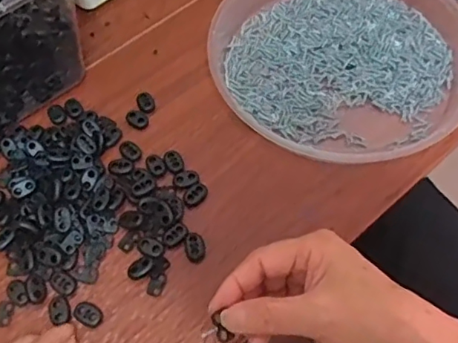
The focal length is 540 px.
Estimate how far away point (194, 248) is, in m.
0.420
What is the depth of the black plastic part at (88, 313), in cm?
40.0
